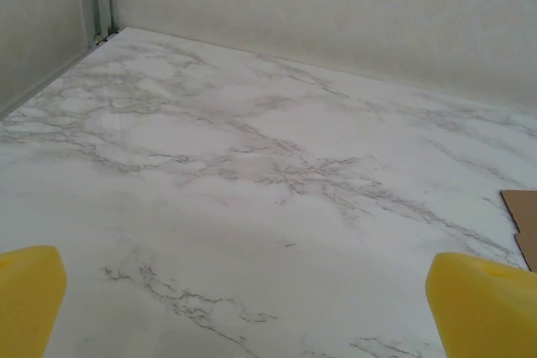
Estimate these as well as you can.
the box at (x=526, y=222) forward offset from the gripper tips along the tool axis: 151 millimetres.
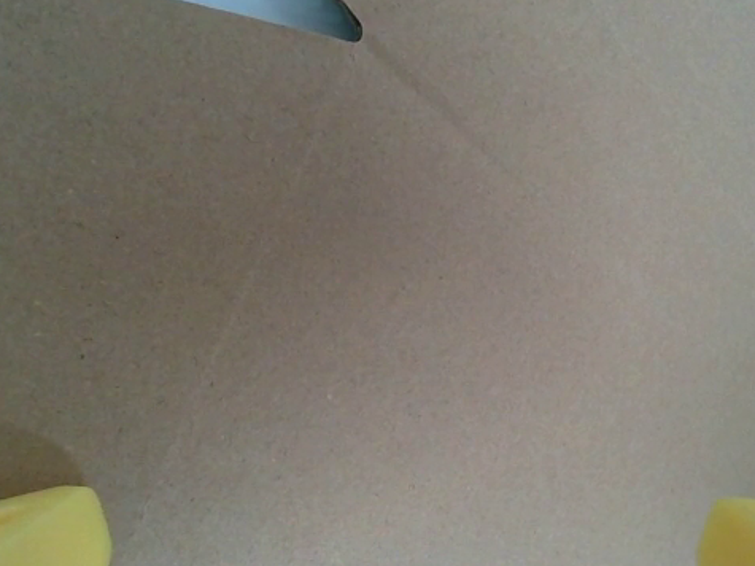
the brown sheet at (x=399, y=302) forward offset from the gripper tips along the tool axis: 51 millimetres.
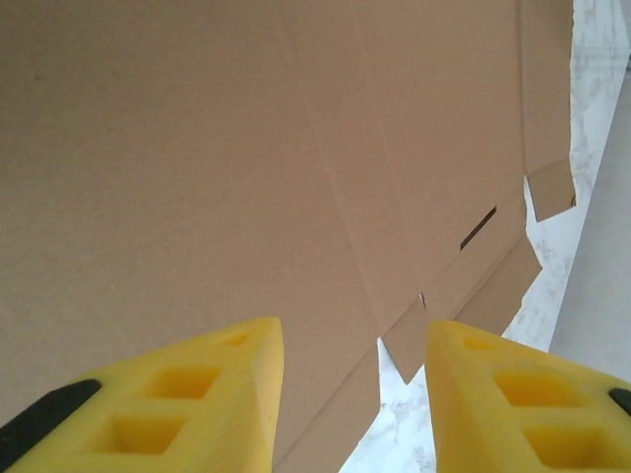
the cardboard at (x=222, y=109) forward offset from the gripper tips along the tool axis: 96 millimetres.
